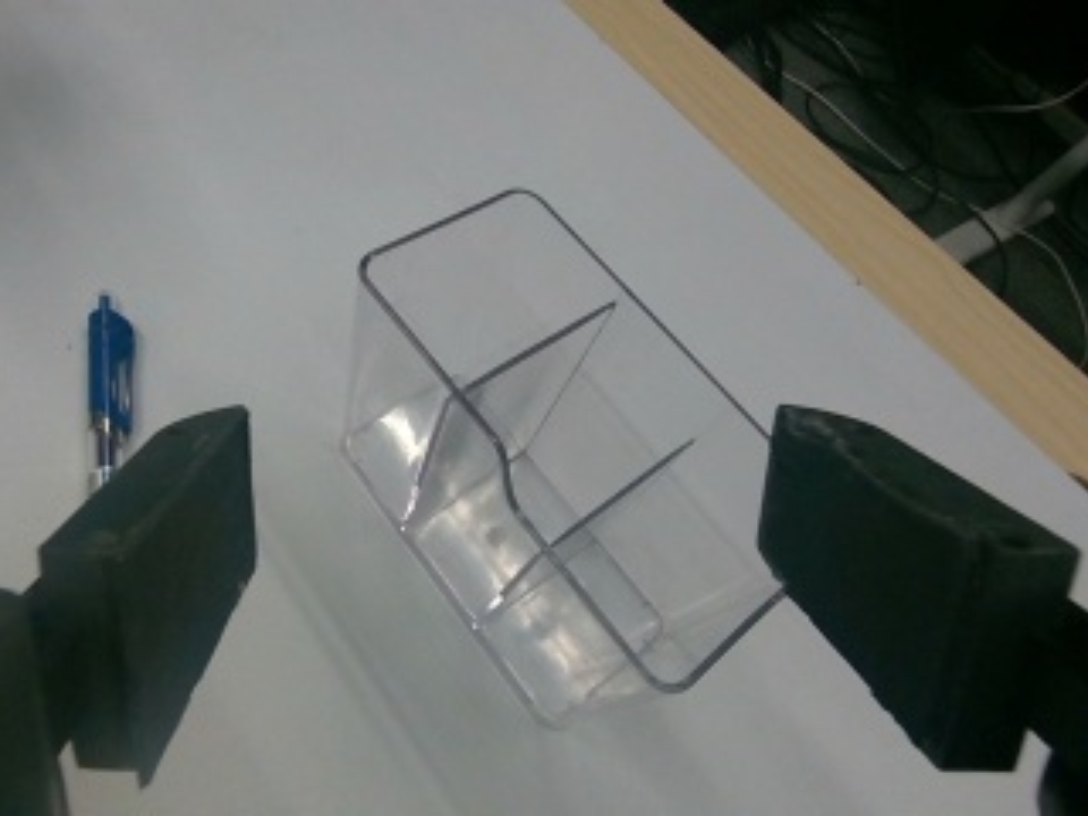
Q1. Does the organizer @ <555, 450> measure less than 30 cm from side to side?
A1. yes

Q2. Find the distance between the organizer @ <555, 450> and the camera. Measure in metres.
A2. The camera sees the organizer @ <555, 450> at a depth of 0.276 m.

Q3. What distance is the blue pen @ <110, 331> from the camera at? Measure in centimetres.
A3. In camera coordinates, the blue pen @ <110, 331> has a depth of 27.4 cm.

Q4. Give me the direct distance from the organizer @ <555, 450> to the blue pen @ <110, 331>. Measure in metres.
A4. The organizer @ <555, 450> and the blue pen @ <110, 331> sit about 0.171 m from each other.

